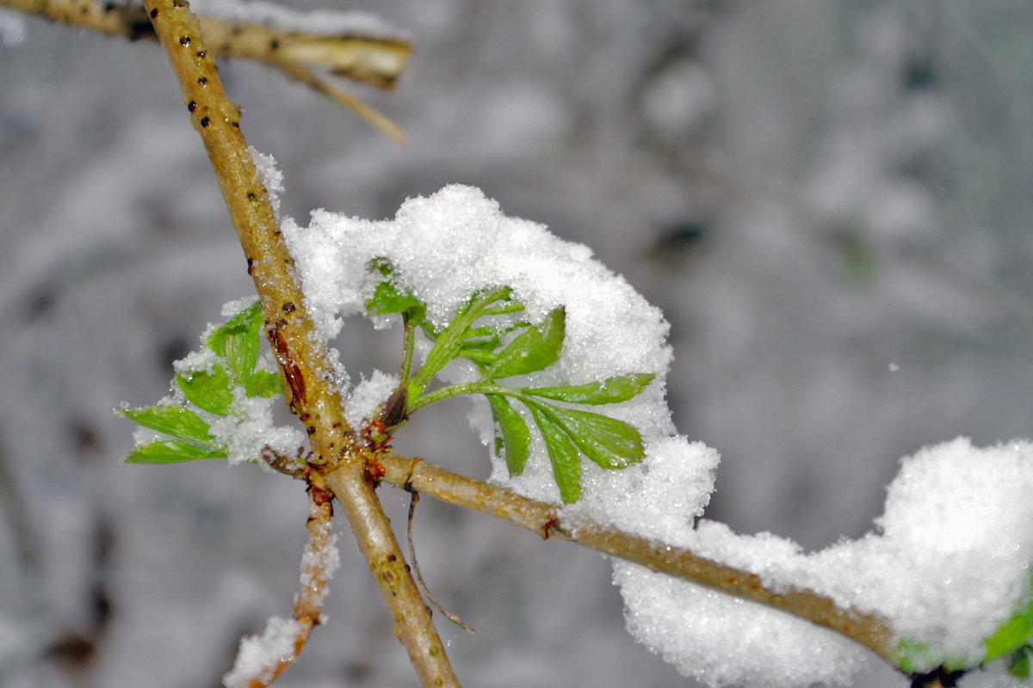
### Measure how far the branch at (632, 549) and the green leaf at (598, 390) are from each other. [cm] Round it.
Around 3 cm.

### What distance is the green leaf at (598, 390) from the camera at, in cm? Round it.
16 cm from the camera.

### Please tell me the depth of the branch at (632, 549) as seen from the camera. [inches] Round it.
6 in, roughly.

